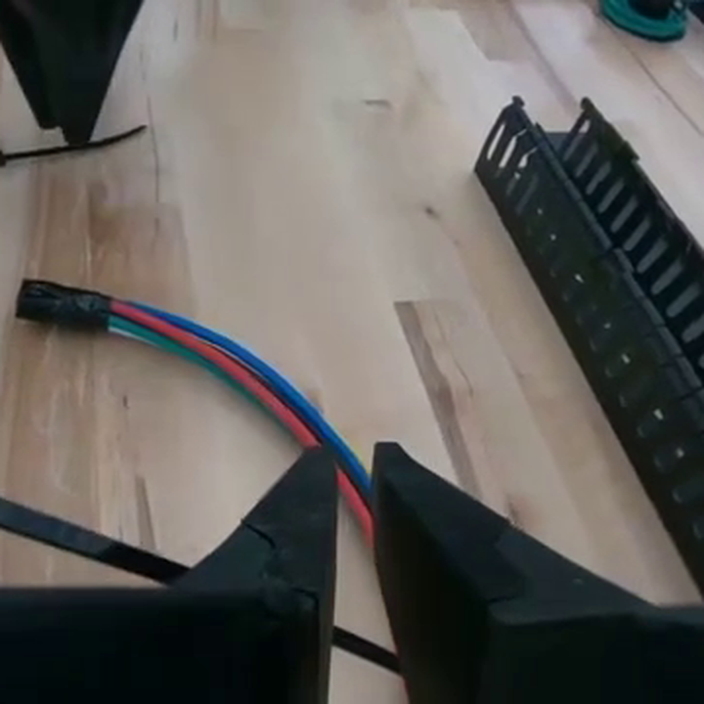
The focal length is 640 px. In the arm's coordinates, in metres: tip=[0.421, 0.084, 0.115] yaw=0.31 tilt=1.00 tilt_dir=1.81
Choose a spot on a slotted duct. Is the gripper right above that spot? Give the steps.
Slotted duct: pixel (661, 352)
Spot straight below the gripper: (285, 633)
Error right in the image ≈ 0.144 m
Error up in the image ≈ 0.099 m
Image right, in the arm's axes = (cos(yaw), sin(yaw)) = (cos(0.31), sin(0.31)) = (0.952, 0.305)
Image up, in the arm's axes = (-sin(yaw), cos(yaw)) = (-0.305, 0.952)
Move = error right · image right + error up · image up = 0.144 · (0.952, 0.305) + 0.099 · (-0.305, 0.952) = (0.107, 0.138) m
Target = tip + move = (0.421, 0.084) + (0.107, 0.138) = (0.528, 0.222) m
Distance to move = √(0.107² + 0.138²) = 0.175 m
Lined up (within 0.02 m)? 0.175 ≥ 0.02, so no
